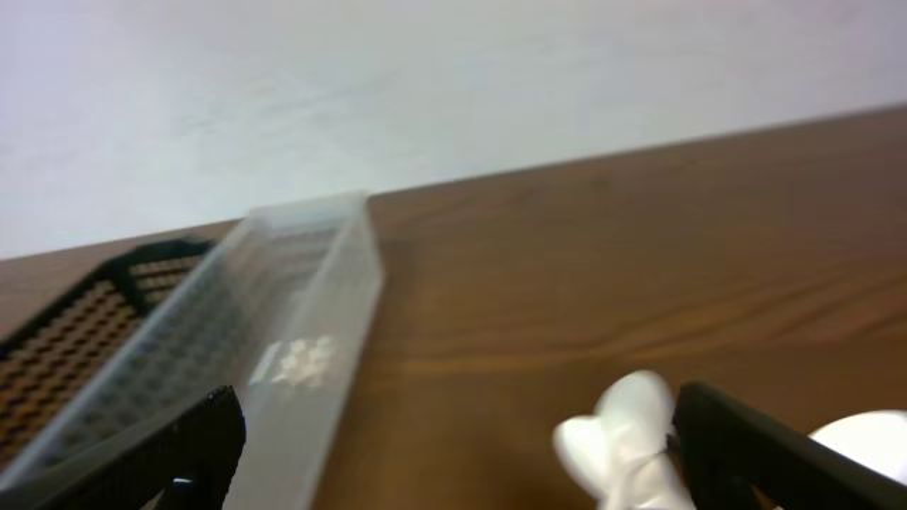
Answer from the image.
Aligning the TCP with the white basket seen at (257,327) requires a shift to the left.
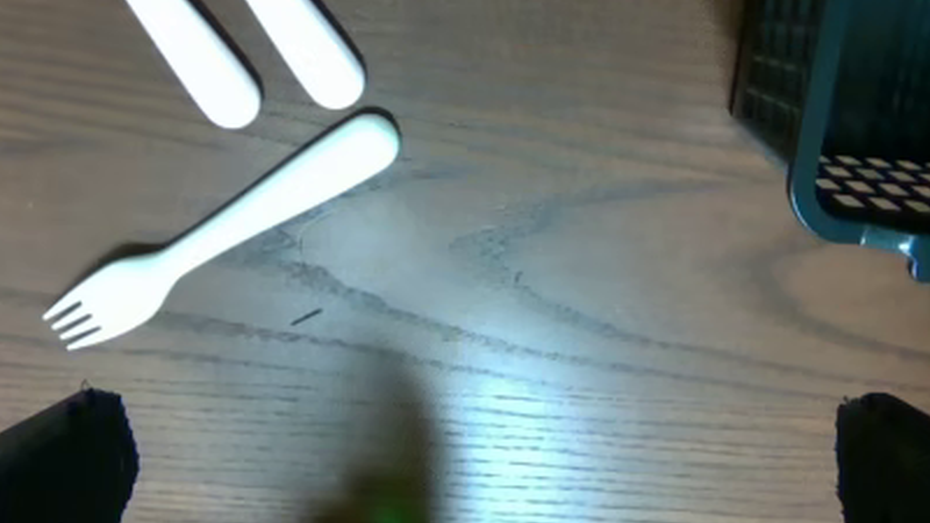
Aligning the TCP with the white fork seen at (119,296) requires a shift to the left.
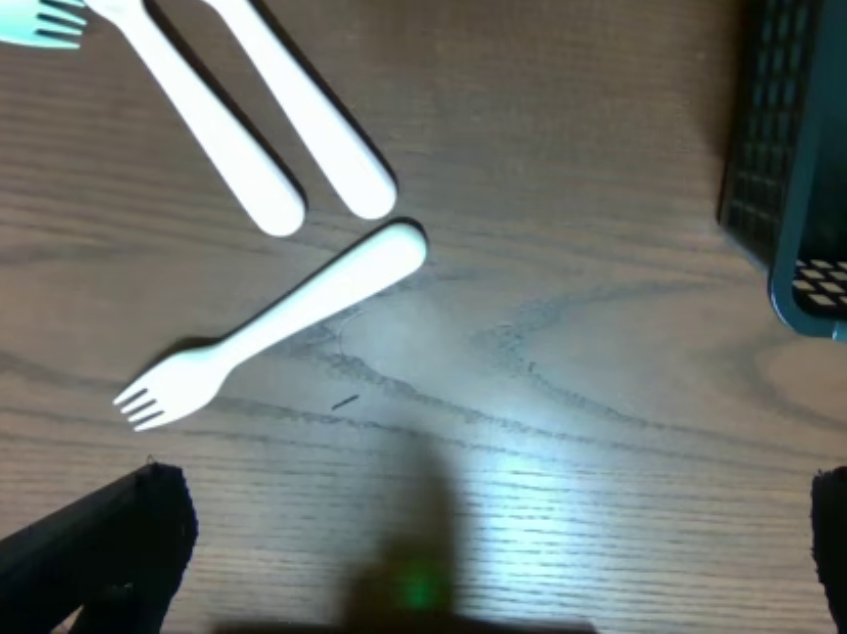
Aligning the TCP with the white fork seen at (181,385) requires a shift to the left.
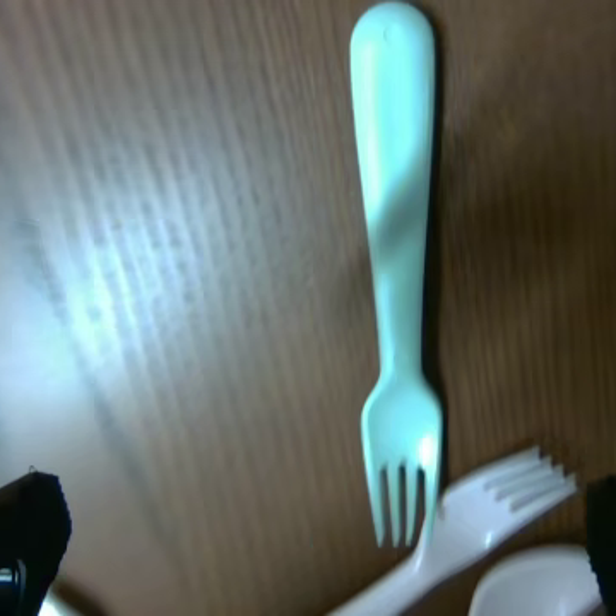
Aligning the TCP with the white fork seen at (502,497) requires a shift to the right.
